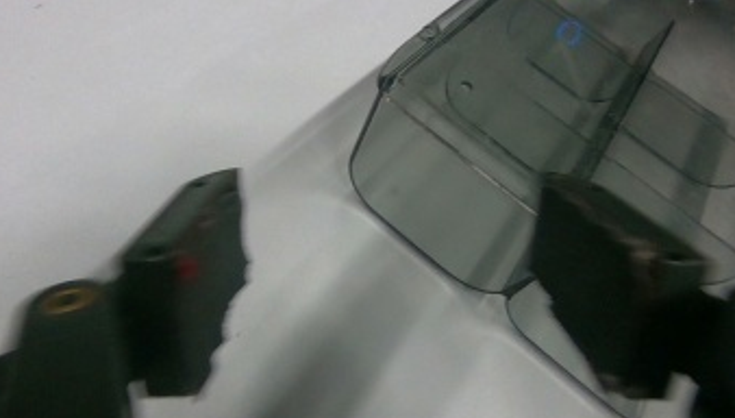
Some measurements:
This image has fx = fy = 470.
The surface at (x=209, y=297) or the box at (x=538, y=103): which one is nearer the camera?
Answer:
The surface at (x=209, y=297), I think.
Can you estimate how far the box at (x=538, y=103) is from the surface at (x=209, y=297)? Round it.
Answer:
0.17 metres
Is the surface at (x=38, y=238) nearer to the point the photo was taken from than the surface at (x=96, y=123)?
Answer:
Yep.
Does the surface at (x=159, y=201) appear deeper in the image than the surface at (x=466, y=173)?
Answer:
Nope.
Given 0.33 metres, is the surface at (x=264, y=227) nearer the camera than that?
Answer:
Yep.
Has the surface at (x=59, y=57) got more than 0.08 metres of space between it and the camera?
Answer:
Yep.
How far does the surface at (x=59, y=57) sit from the surface at (x=466, y=173)? Round it.
Answer:
0.14 metres or so.
